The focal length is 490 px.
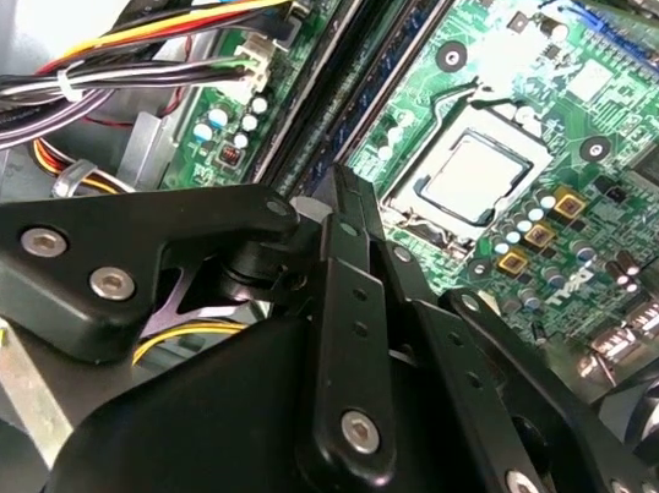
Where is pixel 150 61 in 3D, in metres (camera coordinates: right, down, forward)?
(-0.055, -0.057, 0.144)

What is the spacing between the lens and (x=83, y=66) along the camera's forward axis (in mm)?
140

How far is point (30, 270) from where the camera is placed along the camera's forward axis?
6.8 centimetres

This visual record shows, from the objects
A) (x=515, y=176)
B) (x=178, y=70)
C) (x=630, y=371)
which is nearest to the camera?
(x=178, y=70)

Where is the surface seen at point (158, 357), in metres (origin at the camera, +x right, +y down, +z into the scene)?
(-0.107, 0.069, 0.300)

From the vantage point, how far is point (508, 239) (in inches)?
8.94

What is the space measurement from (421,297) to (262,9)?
98 mm

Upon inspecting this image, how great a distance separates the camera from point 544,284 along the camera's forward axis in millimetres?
250

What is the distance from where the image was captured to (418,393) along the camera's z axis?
9.0 cm

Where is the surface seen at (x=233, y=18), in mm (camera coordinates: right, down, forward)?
(-28, -67, 139)

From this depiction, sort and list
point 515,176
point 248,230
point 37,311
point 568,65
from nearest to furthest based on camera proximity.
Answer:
point 37,311, point 248,230, point 568,65, point 515,176

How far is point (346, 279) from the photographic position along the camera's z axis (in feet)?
0.324

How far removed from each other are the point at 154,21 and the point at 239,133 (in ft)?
0.217

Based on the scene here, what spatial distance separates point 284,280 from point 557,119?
14.7 cm

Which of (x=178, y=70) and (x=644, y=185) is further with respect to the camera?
(x=644, y=185)

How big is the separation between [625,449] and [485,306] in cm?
4.3

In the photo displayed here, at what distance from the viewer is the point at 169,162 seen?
224 mm

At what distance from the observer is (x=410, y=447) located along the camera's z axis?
0.077 meters

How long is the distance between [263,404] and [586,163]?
7.65 inches

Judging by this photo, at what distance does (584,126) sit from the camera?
20.2cm

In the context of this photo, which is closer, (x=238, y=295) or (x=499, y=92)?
(x=238, y=295)

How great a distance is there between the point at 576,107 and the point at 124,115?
197mm

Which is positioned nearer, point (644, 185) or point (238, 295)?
point (238, 295)
